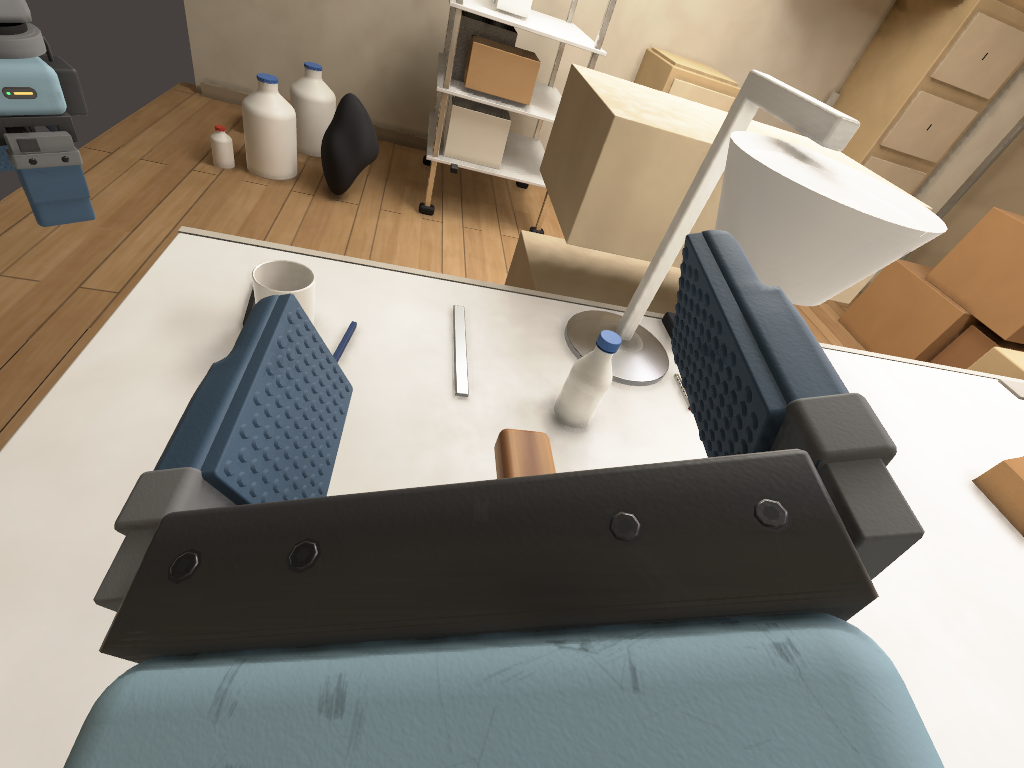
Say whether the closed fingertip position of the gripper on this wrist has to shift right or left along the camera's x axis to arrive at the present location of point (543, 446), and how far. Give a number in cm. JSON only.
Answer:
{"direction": "right", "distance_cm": 3.9}

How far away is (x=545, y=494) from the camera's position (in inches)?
2.61

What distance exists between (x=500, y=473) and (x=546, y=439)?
68 millimetres

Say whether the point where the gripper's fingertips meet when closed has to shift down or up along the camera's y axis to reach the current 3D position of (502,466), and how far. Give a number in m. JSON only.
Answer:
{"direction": "down", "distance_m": 0.104}

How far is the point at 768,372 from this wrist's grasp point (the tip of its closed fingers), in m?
0.069

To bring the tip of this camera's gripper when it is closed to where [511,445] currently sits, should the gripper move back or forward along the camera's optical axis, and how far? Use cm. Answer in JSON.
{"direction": "forward", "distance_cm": 39.6}

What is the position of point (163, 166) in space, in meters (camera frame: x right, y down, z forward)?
(-1.943, -1.212, 2.708)

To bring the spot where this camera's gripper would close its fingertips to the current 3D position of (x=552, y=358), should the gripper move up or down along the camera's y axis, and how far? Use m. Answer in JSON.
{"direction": "up", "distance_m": 0.035}

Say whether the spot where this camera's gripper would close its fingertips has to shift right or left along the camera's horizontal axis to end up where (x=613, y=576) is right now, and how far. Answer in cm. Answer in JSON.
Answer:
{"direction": "right", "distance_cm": 1.7}

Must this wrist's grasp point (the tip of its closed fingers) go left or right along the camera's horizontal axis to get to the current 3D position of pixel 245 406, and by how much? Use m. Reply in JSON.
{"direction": "left", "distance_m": 0.049}

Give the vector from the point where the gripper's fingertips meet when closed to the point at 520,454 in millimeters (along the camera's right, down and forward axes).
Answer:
(14, 92, 390)

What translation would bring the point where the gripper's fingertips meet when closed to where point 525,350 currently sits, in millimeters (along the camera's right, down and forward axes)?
(32, -50, 841)

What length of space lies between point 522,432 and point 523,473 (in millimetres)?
57

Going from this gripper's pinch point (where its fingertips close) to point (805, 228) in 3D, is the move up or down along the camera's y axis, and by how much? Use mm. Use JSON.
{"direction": "up", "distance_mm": 149}

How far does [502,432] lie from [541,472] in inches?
2.55

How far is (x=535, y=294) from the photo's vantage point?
44.61 inches

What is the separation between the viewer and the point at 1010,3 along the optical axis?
3095 mm

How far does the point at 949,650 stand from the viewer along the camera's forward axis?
0.724 metres

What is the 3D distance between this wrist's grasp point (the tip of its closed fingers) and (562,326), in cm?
95.4

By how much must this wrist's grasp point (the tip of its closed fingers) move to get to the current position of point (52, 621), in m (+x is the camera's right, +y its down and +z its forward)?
(-0.435, 0.244, 0.334)
